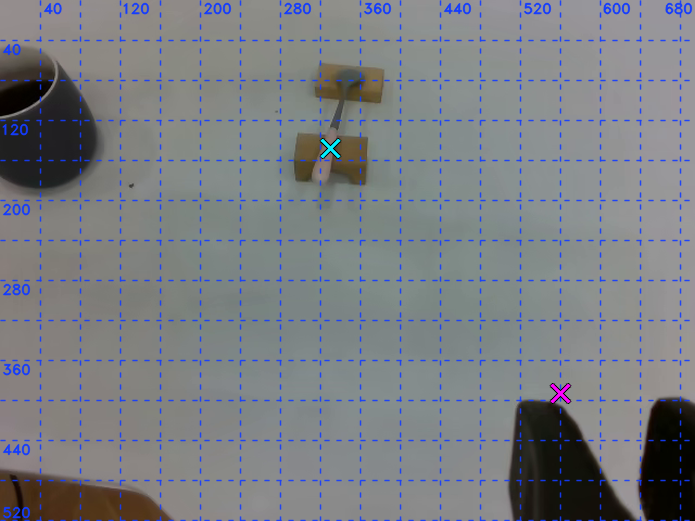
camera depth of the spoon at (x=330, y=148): 535 mm.
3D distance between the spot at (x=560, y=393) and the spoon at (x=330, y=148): 256 mm.
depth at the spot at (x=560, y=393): 470 mm.
